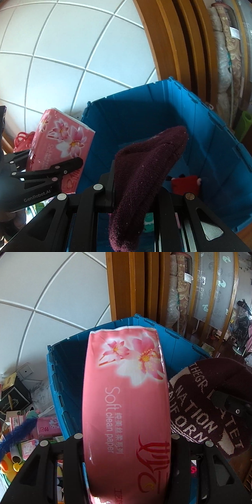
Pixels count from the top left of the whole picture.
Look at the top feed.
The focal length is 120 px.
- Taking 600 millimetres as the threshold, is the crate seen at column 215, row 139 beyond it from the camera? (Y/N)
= N
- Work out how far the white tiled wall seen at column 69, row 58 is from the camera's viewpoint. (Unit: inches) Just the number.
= 24.8
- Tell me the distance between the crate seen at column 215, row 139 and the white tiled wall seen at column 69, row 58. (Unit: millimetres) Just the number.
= 851
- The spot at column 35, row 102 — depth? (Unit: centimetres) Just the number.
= 73.5
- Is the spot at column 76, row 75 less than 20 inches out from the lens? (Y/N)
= N
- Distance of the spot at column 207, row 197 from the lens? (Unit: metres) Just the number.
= 0.266
